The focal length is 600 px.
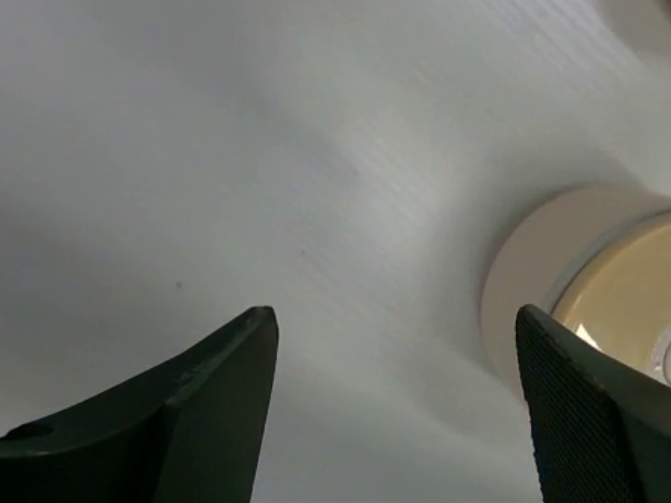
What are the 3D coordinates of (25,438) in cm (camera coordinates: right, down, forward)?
(-3.7, 2.2, 7.4)

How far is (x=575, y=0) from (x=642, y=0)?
1.28 inches

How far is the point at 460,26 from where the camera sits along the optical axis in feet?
0.789

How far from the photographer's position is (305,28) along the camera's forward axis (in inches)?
9.17

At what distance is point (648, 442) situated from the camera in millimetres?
66

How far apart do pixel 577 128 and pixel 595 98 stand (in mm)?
16

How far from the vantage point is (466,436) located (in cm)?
29.5

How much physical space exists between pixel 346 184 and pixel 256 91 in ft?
0.170

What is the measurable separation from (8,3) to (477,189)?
19.3cm

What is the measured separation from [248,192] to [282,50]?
0.058 metres

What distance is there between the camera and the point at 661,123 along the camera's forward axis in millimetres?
265

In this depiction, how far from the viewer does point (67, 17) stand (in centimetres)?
22.1

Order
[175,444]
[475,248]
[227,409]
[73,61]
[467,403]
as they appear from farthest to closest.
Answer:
[467,403], [475,248], [73,61], [227,409], [175,444]

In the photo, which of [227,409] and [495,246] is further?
[495,246]

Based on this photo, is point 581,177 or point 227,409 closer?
point 227,409

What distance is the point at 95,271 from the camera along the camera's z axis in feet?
0.812

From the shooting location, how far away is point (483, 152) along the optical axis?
0.842 feet

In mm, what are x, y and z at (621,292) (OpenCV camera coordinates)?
(102, 15, 204)

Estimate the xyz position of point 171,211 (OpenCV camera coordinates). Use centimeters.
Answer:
(-6.6, -1.6, 24.5)

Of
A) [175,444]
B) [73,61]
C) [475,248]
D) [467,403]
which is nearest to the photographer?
[175,444]

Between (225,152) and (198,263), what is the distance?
4.8cm

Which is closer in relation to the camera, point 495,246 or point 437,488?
point 495,246

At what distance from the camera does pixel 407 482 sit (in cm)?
29.8
